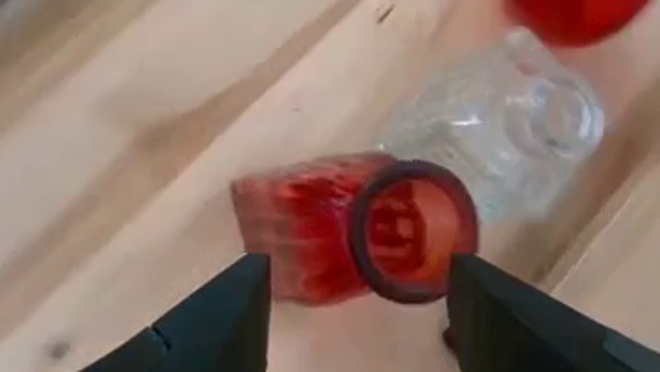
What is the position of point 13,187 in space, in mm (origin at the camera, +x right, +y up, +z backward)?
(-121, -1, -222)

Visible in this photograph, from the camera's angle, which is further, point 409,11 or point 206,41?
point 409,11

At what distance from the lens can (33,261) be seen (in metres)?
0.223

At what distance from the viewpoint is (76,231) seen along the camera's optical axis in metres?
0.229

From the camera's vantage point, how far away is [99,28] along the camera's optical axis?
236mm

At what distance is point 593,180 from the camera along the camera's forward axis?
30.8cm

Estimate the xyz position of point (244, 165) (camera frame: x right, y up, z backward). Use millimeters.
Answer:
(-36, 9, -251)

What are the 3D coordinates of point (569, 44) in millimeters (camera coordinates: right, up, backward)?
(114, 67, -284)

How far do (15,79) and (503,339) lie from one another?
0.697 ft

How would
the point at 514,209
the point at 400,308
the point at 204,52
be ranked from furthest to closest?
the point at 400,308
the point at 204,52
the point at 514,209

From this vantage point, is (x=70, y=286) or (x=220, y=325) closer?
(x=220, y=325)

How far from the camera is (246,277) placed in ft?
0.301

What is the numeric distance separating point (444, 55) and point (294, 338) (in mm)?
149

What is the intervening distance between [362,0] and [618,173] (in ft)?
0.532

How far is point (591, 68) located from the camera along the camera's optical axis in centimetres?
31.2

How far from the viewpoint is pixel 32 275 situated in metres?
0.223

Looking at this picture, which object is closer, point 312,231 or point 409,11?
point 312,231

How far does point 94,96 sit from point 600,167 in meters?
0.247

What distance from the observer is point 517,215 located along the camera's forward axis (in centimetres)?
22.2

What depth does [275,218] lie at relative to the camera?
184mm

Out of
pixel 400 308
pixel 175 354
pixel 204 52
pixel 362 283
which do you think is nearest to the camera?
pixel 175 354

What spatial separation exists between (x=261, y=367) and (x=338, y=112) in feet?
0.595

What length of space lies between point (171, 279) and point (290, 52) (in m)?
0.110
